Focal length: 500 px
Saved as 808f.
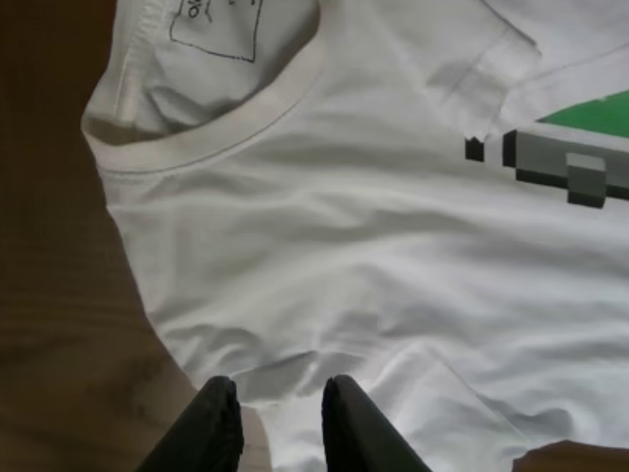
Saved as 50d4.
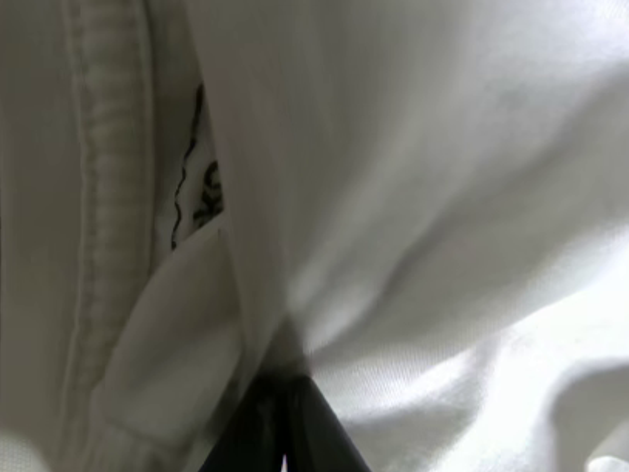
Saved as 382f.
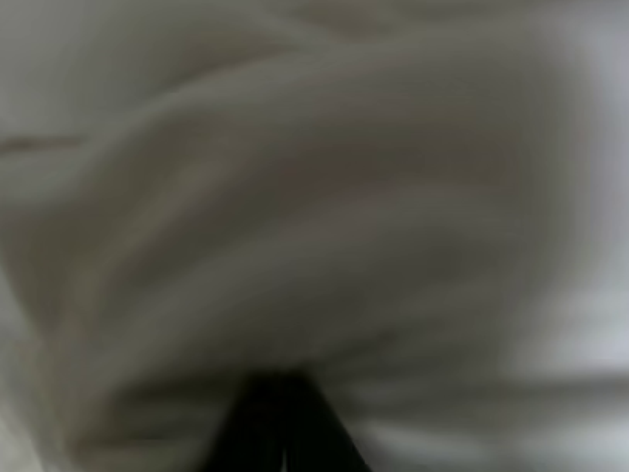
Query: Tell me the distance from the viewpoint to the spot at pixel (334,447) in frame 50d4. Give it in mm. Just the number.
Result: 68
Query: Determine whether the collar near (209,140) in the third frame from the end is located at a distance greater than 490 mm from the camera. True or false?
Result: false
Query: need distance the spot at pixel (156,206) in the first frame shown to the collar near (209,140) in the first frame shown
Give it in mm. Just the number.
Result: 39
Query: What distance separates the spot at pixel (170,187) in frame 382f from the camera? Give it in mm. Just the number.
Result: 93
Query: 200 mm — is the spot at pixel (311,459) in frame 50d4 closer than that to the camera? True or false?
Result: true
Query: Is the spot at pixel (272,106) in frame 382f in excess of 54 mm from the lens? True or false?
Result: true
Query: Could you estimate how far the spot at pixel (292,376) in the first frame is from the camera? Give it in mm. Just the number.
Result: 258
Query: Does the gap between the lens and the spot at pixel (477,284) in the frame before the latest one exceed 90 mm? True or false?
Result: true
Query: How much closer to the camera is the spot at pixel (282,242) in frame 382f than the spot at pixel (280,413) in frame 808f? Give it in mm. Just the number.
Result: 172
